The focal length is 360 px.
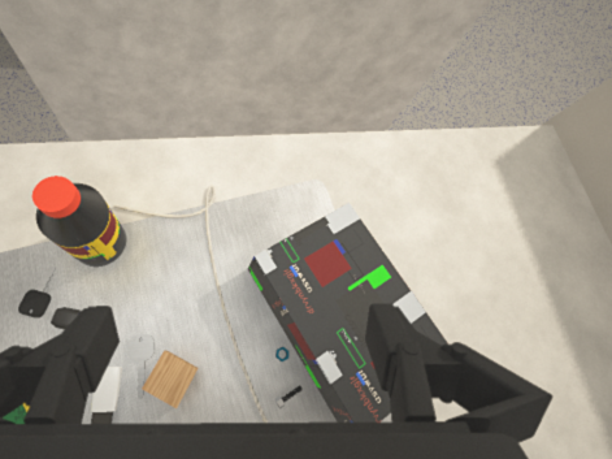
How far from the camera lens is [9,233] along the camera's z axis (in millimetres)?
347

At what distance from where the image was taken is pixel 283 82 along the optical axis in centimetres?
79.7

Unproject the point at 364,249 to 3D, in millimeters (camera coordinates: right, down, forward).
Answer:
(58, 20, 381)

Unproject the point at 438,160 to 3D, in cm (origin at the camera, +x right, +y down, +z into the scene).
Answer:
(18.3, -9.8, 52.4)

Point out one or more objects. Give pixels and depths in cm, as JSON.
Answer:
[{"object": "bolt", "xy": [287, 397], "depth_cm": 36.6}, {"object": "bottle", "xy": [78, 221], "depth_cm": 27.2}, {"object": "plug", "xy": [107, 397], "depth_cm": 32.0}, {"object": "nut", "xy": [277, 354], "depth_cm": 37.6}, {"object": "block", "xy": [170, 379], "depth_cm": 31.7}, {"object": "box", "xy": [333, 307], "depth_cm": 35.2}]

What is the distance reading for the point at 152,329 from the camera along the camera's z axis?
1.170 ft

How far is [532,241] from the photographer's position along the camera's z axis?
51.7cm

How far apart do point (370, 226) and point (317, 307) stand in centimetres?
15.4

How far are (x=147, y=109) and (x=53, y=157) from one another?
1.488ft

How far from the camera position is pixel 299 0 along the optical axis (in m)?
0.604

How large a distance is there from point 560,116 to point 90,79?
0.835 m

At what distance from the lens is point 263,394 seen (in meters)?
0.367

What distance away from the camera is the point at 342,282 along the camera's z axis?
1.190ft

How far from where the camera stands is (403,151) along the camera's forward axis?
1.685ft
